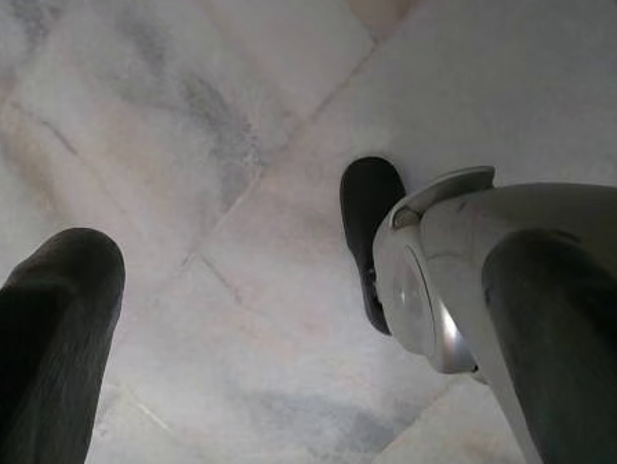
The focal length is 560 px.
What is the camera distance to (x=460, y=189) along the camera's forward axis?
28.8cm

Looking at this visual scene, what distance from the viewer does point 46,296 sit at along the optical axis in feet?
0.237

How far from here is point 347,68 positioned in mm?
574

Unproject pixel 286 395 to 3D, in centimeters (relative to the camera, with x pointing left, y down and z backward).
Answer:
(2.5, 18.3, -63.0)

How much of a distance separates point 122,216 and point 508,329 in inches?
22.01

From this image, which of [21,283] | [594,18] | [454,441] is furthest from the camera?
[454,441]

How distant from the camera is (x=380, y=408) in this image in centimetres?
63.0

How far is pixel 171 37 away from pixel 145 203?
0.176 m

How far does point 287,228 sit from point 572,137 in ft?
0.986

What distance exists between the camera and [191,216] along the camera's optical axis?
1.971 feet

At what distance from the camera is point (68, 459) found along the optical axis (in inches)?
2.91

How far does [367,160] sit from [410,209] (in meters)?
0.276

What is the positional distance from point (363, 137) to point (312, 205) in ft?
0.286

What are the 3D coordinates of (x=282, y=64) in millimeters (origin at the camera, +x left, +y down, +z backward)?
(27, -172, -574)

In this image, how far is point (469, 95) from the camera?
577mm

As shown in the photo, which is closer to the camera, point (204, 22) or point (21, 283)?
point (21, 283)

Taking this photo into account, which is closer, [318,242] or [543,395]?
[543,395]

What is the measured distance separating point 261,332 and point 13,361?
22.31 inches

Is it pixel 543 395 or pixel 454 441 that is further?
pixel 454 441

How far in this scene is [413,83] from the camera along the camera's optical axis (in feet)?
1.888

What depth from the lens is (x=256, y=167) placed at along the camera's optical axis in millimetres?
592

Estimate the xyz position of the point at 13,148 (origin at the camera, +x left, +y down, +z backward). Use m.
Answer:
(0.323, -0.092, -0.591)

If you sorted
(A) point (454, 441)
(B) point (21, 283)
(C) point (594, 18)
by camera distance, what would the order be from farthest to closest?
(A) point (454, 441)
(C) point (594, 18)
(B) point (21, 283)
